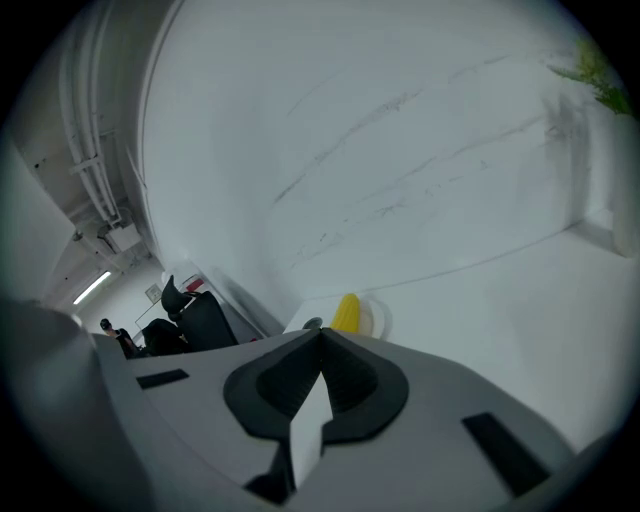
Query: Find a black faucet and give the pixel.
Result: Can't see any black faucet.
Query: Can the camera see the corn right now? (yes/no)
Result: Yes.
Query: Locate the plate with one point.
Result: (372, 321)
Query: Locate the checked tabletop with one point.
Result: No checked tabletop in this image.
